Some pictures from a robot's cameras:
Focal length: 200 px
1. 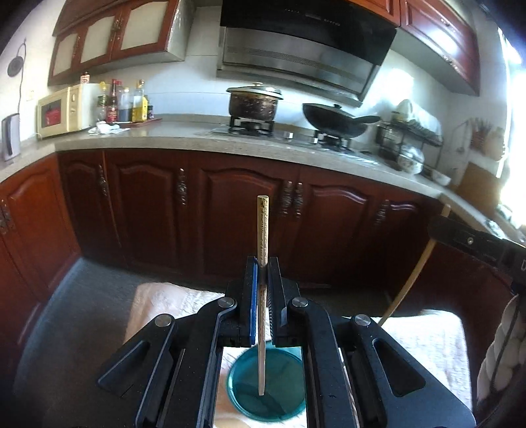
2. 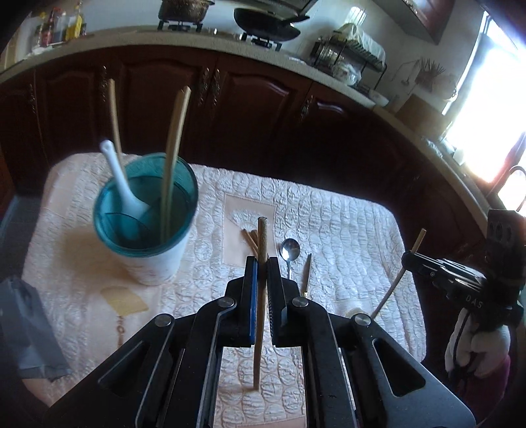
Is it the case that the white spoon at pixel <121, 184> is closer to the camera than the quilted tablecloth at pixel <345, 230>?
yes
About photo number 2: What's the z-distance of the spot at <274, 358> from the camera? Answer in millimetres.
230
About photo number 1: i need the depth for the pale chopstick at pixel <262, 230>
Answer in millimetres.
119
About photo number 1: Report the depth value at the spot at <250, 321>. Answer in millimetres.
72
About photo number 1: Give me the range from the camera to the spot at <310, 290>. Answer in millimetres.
1070
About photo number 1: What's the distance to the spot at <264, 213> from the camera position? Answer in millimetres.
115
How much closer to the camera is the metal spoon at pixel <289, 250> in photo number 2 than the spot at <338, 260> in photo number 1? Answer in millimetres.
556
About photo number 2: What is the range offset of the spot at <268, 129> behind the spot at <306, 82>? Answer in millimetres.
153
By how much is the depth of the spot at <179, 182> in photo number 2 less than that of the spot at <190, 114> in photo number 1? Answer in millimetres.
851
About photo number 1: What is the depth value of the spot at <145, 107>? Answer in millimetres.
837
